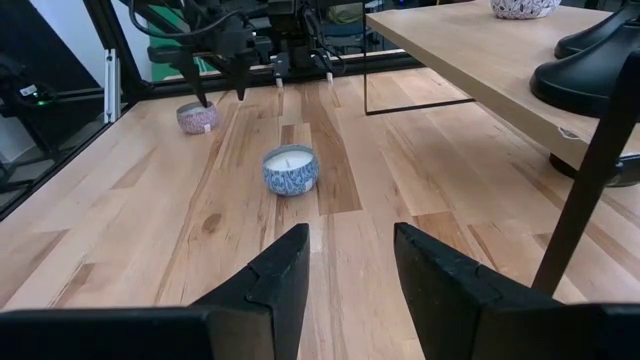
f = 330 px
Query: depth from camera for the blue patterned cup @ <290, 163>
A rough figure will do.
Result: 36 cm
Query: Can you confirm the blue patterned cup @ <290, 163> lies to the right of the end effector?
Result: no
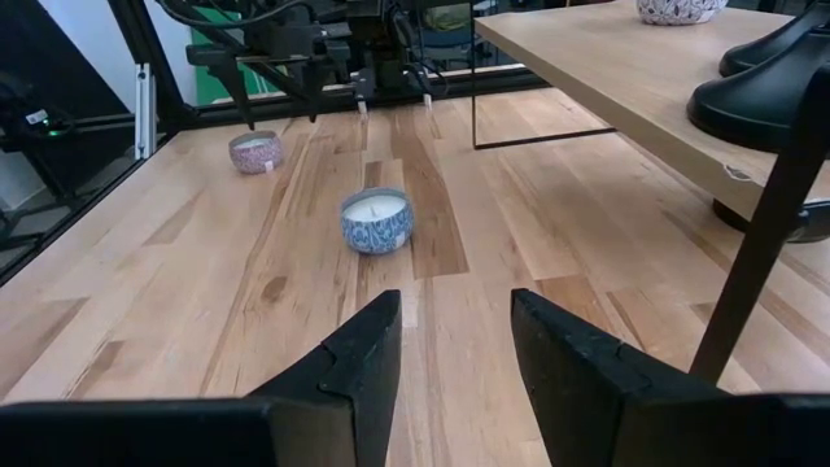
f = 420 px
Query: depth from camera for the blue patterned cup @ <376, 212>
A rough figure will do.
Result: 36 cm
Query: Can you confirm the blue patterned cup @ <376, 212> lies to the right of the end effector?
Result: no
